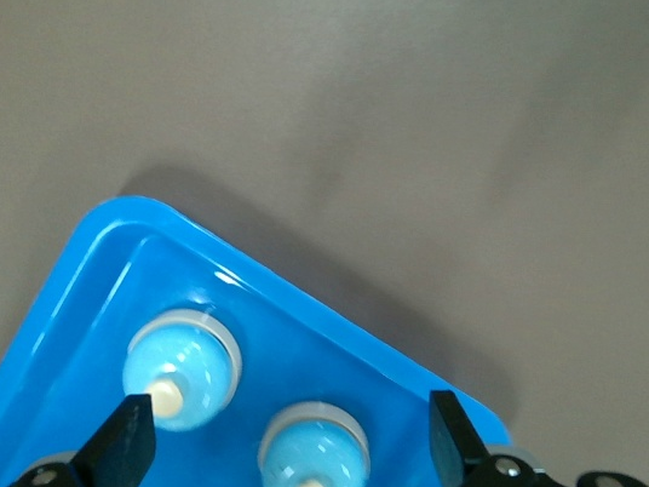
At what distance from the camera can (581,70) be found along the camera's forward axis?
239mm

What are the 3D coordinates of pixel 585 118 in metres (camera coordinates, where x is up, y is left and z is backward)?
(0.066, -0.137, -0.244)

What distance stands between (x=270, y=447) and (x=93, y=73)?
22.8cm

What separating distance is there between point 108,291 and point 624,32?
309 mm

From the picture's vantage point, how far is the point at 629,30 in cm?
23.4

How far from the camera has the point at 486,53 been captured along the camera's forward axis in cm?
23.9

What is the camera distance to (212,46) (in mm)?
244

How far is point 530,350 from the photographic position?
10.85 inches

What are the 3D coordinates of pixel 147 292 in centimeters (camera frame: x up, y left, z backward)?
(-2.8, 10.2, -26.9)

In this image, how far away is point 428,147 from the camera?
0.824ft

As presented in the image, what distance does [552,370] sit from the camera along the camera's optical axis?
27.8 centimetres

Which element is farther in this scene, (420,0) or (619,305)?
(619,305)

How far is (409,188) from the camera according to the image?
25.7cm

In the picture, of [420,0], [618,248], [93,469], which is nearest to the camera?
[93,469]

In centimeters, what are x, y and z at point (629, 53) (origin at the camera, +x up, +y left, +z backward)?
(9.7, -15.6, -23.6)

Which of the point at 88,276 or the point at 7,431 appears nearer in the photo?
the point at 88,276

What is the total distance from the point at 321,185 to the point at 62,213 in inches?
5.88

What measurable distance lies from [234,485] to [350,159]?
0.21 metres

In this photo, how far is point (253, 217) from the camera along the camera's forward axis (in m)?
0.26

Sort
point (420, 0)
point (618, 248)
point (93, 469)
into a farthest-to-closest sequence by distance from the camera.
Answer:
point (618, 248) > point (420, 0) > point (93, 469)

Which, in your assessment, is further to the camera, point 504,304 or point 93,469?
point 504,304

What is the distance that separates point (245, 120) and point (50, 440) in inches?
8.98

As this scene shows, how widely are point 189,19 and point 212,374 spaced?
0.19 meters
